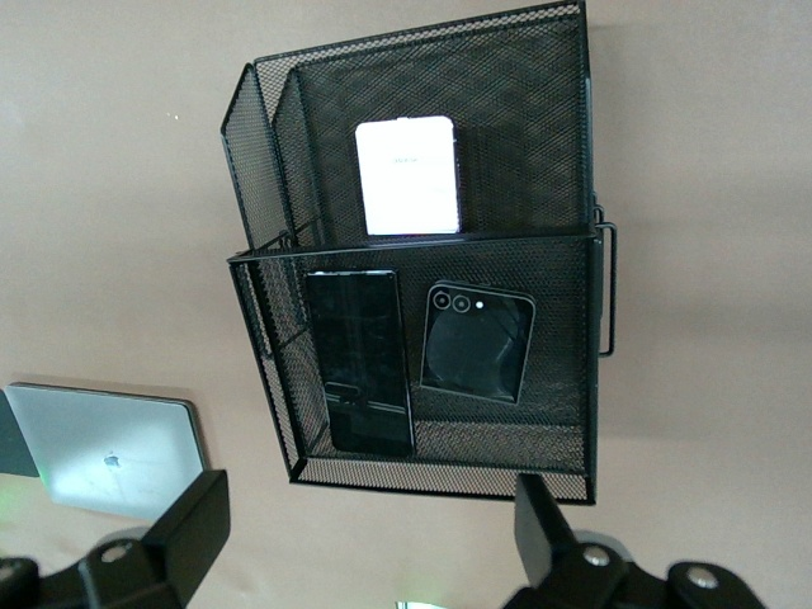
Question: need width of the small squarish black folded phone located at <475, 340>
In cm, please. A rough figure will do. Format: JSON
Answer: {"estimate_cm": 7}

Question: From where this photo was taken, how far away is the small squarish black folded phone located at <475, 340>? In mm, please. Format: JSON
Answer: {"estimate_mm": 334}

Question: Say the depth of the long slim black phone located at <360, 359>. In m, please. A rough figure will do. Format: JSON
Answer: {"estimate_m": 0.37}

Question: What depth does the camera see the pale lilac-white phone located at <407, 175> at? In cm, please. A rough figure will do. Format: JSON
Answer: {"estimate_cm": 36}

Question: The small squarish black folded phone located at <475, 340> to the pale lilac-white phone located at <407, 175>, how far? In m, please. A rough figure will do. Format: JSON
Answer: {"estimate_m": 0.13}

